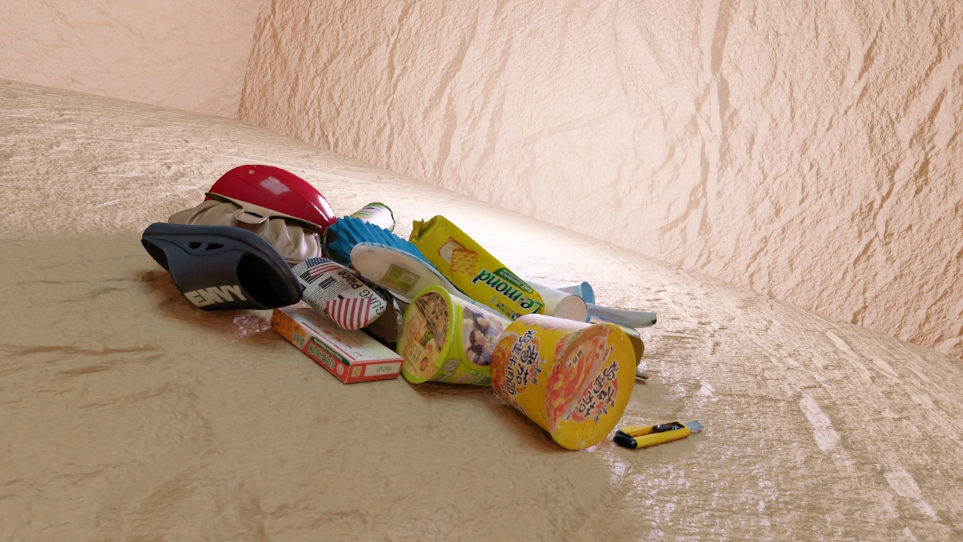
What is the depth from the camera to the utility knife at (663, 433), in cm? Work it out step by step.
Opposite edges: (612, 439), (703, 428)
Real size across the line of sight ≈ 11.1 cm
Size in the image = √((703 − 612)² + (439 − 428)²) = 92 px
Focal length ≈ 690 px
Distance from the camera = focal length × real size / size in the image = 690 × 11.1 / 92 = 83.2 cm
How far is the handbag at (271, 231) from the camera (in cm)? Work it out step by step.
Opposite edges: (188, 208), (321, 255)
Real size across the line of sight ≈ 19.5 cm
Size in the image = √((321 − 188)² + (255 − 208)²) = 141 px
Distance from the camera = focal length × real size / size in the image = 690 × 19.5 / 141 = 95.4 cm
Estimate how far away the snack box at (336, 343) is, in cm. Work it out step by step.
Opposite edges: (277, 308), (393, 378)
Real size across the line of sight ≈ 15.5 cm
Size in the image = √((393 − 277)² + (378 − 308)²) = 135 px
Distance from the camera = focal length × real size / size in the image = 690 × 15.5 / 135 = 79.2 cm
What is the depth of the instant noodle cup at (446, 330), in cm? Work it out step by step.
Opposite edges: (402, 322), (510, 322)
Real size across the line of sight ≈ 12.6 cm
Size in the image = 510 − 402 = 108 px
Distance from the camera = focal length × real size / size in the image = 690 × 12.6 / 108 = 80.5 cm
